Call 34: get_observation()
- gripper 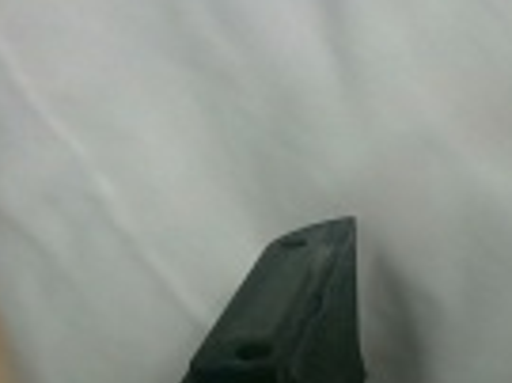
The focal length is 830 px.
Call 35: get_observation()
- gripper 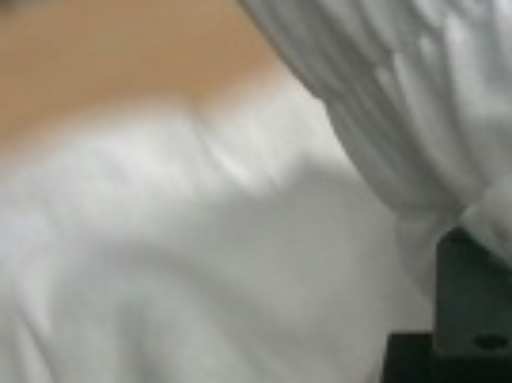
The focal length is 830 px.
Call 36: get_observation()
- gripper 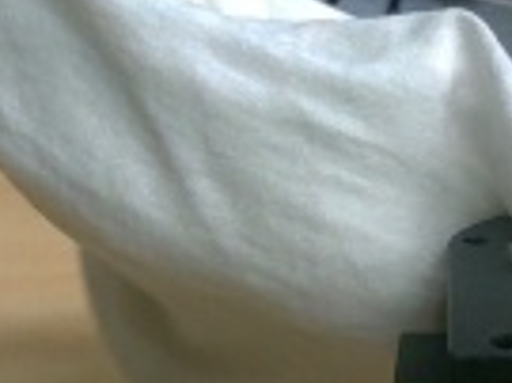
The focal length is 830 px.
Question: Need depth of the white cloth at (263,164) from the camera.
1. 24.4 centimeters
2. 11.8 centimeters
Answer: 2

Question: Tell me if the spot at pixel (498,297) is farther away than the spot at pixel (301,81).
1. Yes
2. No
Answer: 2

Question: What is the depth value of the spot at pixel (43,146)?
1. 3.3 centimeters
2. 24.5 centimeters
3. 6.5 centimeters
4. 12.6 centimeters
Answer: 4

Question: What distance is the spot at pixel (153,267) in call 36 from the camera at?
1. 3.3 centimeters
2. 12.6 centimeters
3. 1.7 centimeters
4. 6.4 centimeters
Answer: 2

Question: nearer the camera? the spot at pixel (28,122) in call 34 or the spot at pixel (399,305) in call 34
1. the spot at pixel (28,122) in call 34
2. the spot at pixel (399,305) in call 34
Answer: 2

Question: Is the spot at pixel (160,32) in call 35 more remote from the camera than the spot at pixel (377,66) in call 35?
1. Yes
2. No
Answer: 1

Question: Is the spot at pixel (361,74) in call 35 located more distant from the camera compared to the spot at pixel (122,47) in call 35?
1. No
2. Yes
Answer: 1

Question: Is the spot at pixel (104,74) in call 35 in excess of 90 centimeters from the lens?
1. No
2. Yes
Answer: 1

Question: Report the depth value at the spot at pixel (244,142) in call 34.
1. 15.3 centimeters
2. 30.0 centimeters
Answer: 1

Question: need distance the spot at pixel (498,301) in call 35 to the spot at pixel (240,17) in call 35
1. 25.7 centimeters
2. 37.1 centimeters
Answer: 2

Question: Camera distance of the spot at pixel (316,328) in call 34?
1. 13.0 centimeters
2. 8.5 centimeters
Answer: 2

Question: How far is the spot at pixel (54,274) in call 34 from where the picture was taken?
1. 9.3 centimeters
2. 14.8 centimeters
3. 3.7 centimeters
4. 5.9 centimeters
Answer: 2

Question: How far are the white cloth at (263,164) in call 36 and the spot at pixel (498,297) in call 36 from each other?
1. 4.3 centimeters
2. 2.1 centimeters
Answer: 1

